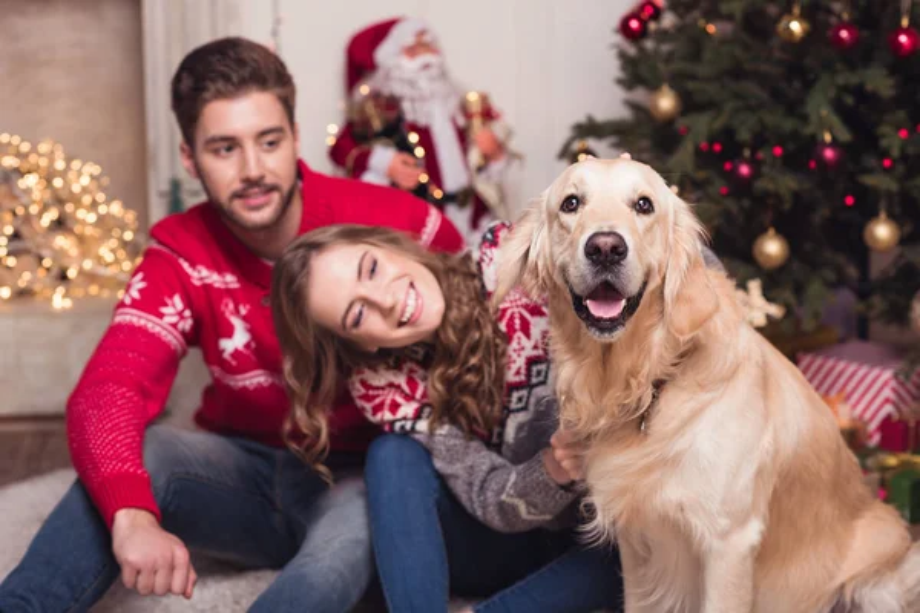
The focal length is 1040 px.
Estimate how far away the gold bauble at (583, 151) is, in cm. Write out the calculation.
Edge pixels: (572, 151), (595, 152)
Actual size ≈ 6.8 cm
Size in pixels = √((595 - 572)² + (152 - 151)²) = 23 px
Depth = focal length × actual size / size in pixels = 1040 × 6.8 / 23 = 307.5 cm
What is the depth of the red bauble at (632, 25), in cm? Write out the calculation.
Edge pixels: (633, 12), (633, 41)
Actual size ≈ 8.2 cm
Size in pixels = 41 - 12 = 29 px
Depth = focal length × actual size / size in pixels = 1040 × 8.2 / 29 = 294.1 cm
